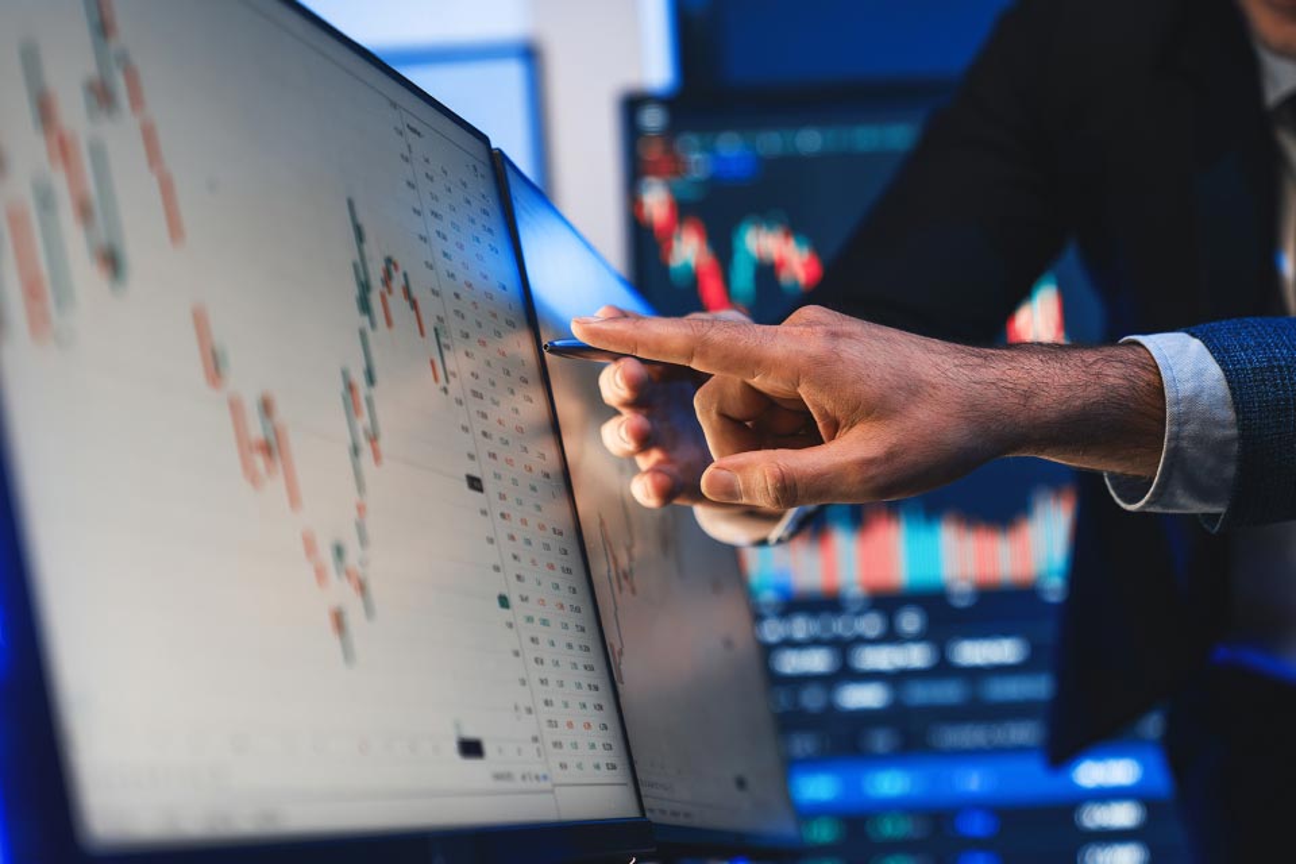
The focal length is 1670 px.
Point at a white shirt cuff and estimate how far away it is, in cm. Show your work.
Position in the image: (1187, 434)
Edges: (1180, 512), (1194, 338)
Size in pixels = √((1194 − 1180)² + (512 − 338)²) = 175 px
True size ≈ 7.0 cm
Depth = focal length × true size ÷ size in pixels = 1670 × 7.0 ÷ 175 = 66.8 cm
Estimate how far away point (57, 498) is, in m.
0.434
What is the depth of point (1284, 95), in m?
0.838
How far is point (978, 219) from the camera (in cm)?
88.8
